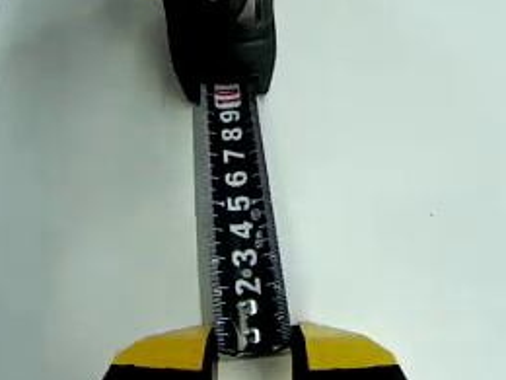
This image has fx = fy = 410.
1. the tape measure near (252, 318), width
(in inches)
0.9 inches.
